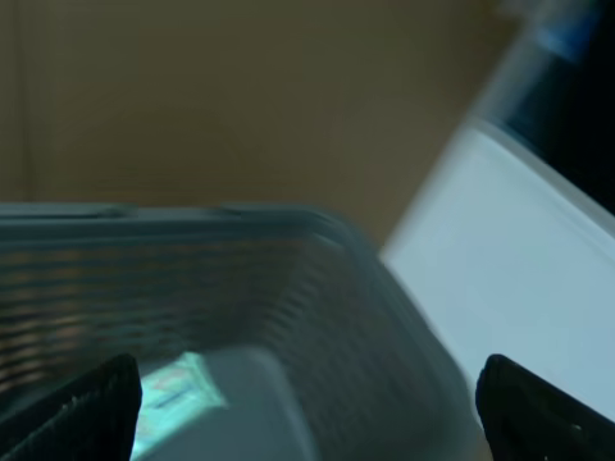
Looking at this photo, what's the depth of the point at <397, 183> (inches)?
Depth: 26.9 inches.
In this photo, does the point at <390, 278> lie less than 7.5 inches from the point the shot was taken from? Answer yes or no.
No.
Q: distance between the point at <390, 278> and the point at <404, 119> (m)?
0.254 meters
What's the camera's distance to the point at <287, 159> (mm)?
The depth is 541 millimeters.
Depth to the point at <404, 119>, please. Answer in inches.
It's roughly 23.0 inches from the lens.
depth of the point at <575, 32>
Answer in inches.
23.2 inches.
